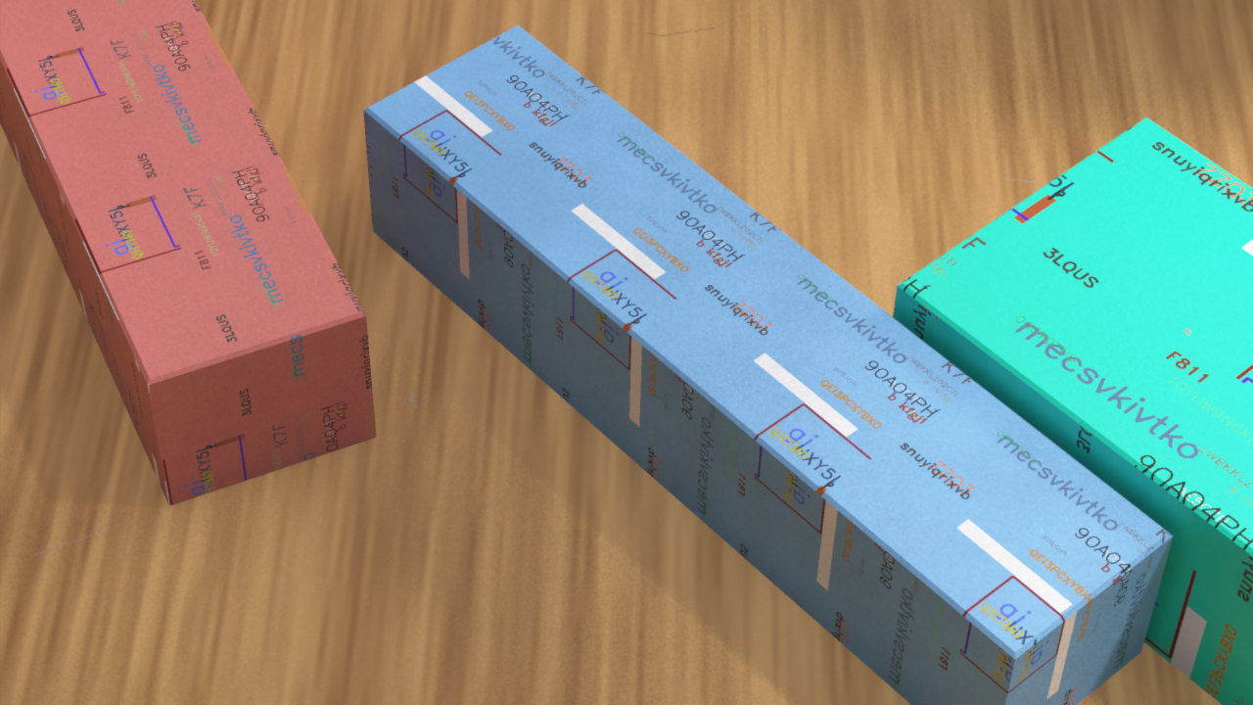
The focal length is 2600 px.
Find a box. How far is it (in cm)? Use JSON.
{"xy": [763, 387], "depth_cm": 52.6}
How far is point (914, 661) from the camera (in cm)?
51.2
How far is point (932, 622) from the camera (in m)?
0.499
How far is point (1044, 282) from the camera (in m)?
0.538
